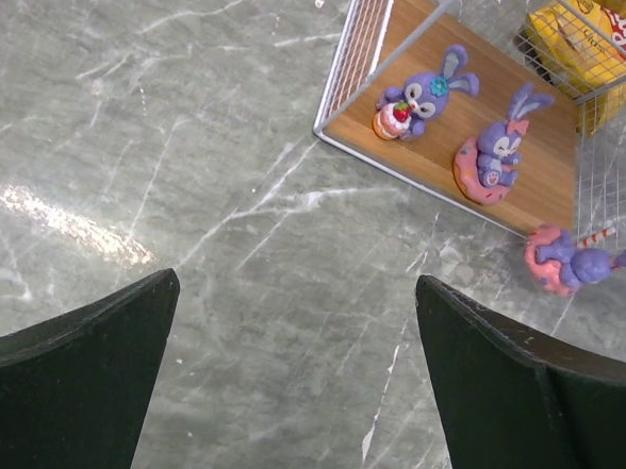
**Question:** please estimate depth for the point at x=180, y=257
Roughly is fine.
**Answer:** 27 centimeters

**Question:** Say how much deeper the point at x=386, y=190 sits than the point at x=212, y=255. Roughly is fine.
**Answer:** 7 centimeters

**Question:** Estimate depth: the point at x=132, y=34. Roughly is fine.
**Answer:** 29 centimeters

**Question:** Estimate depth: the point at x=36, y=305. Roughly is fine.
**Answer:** 23 centimeters

